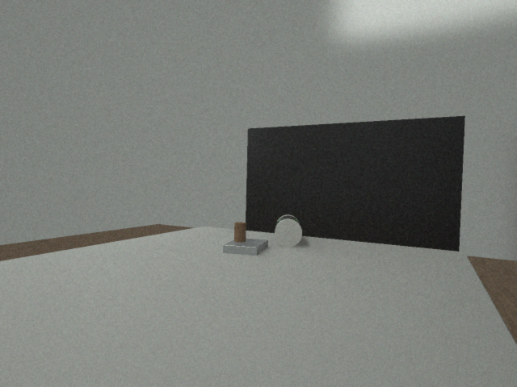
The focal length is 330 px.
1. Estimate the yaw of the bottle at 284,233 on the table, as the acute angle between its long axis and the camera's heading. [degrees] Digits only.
4
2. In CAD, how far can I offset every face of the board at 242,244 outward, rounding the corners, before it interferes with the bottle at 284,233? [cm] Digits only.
1.9
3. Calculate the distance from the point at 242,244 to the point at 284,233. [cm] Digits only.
11.0
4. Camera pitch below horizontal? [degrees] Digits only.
2
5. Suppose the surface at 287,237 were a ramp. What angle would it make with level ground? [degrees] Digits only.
90
